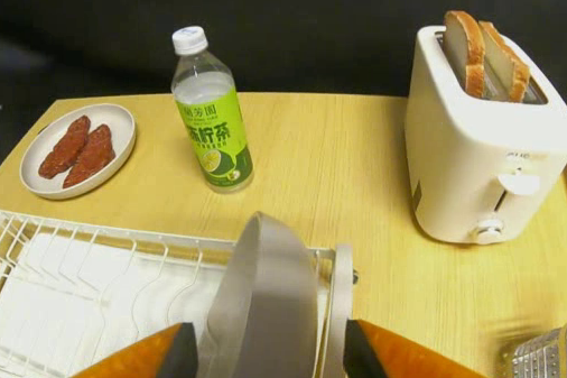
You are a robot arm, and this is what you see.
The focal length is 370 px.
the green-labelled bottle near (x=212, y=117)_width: 6cm
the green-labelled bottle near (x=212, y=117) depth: 34cm
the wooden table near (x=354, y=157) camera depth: 45cm
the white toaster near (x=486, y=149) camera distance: 24cm
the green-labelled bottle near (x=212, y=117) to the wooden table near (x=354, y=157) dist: 20cm
